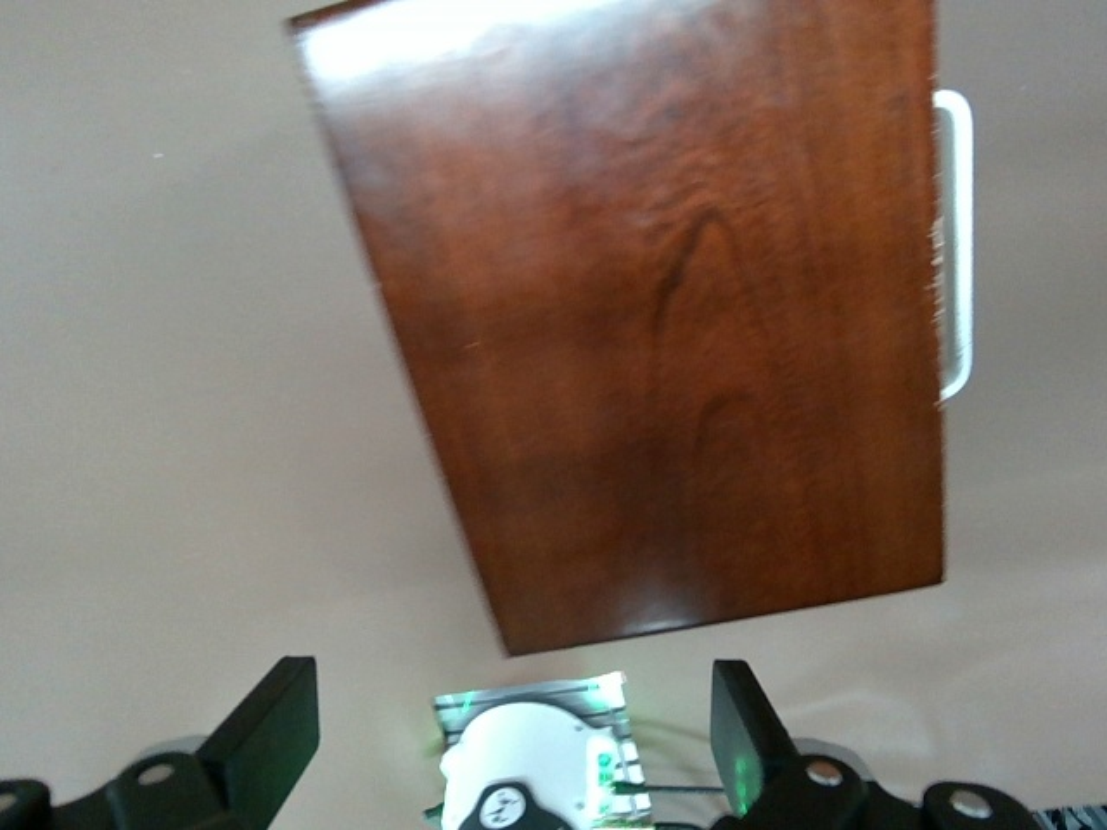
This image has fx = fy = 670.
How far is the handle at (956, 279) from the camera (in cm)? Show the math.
Real size: about 22.6 cm
Edge pixels: (952, 90), (959, 391)
Size in pixels = sqrt((959 - 952)^2 + (391 - 90)^2) = 301 px
Distance = focal length * real size / size in pixels = 670 * 22.6 / 301 = 50.3 cm
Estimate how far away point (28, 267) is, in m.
0.529
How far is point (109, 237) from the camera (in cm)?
51.8
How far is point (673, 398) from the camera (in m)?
0.333
